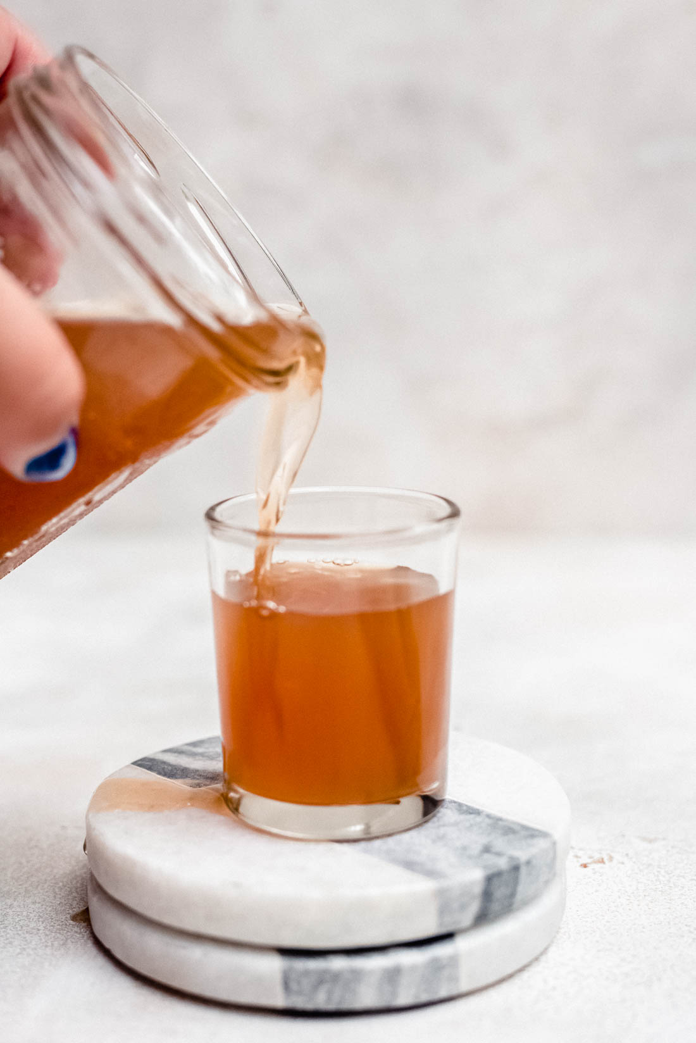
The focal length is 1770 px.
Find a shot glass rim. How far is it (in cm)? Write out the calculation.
Location: (347, 535)
Opposite edges: (207, 521), (459, 514)
Apparent size = sqrt((459 - 207)**2 + (521 - 514)**2) = 252 px
Physical size ~ 5.2 cm
Distance from the camera = focal length * physical size / apparent size = 1770 * 5.2 / 252 = 36.5 cm
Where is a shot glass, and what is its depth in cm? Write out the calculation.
Location: (334, 659)
Opposite edges: (331, 838), (337, 487)
Apparent size = sqrt((337 - 331)**2 + (838 - 487)**2) = 351 px
Physical size ~ 7.2 cm
Distance from the camera = focal length * physical size / apparent size = 1770 * 7.2 / 351 = 36.3 cm
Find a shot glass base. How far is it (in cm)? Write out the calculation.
Location: (329, 817)
Opposite edges: (228, 806), (430, 817)
Apparent size = sqrt((430 - 228)**2 + (817 - 806)**2) = 202 px
Physical size ~ 4.2 cm
Distance from the camera = focal length * physical size / apparent size = 1770 * 4.2 / 202 = 36.8 cm
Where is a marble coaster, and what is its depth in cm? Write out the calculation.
Location: (324, 880)
Opposite edges: (91, 855), (567, 851)
Apparent size = sqrt((567 - 91)**2 + (855 - 851)**2) = 476 px
Physical size ~ 9.4 cm
Distance from the camera = focal length * physical size / apparent size = 1770 * 9.4 / 476 = 35.0 cm
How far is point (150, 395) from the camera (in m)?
0.347
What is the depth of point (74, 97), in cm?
34.0
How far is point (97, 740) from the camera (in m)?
0.478
